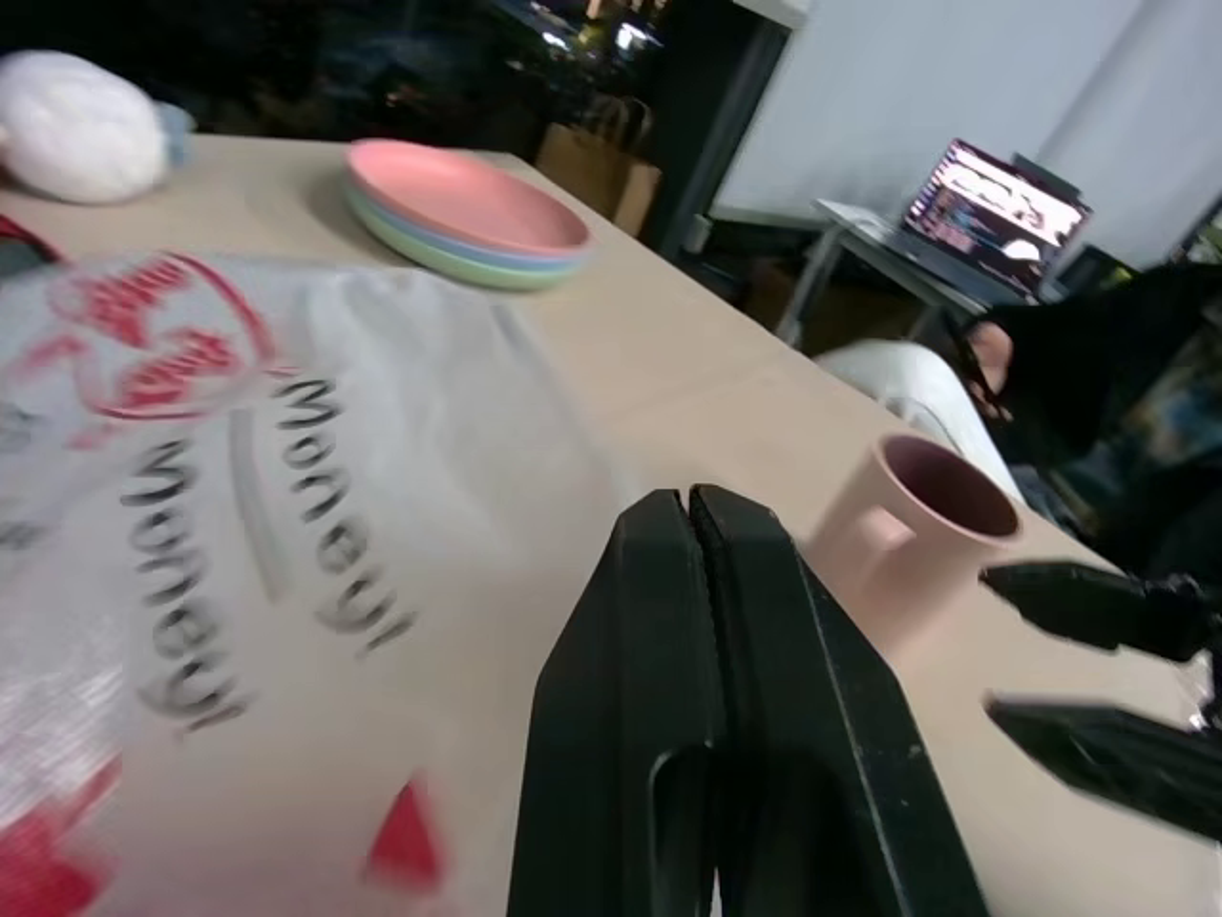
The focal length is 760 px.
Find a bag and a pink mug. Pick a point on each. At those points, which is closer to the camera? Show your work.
Bag: pixel (625, 186), depth ≈ 115.2 cm
Pink mug: pixel (909, 533), depth ≈ 31.9 cm
Depths: 31.9 < 115.2
Closer: pink mug
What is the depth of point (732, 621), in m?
0.067
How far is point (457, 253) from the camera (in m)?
0.497
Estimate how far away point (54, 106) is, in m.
0.395
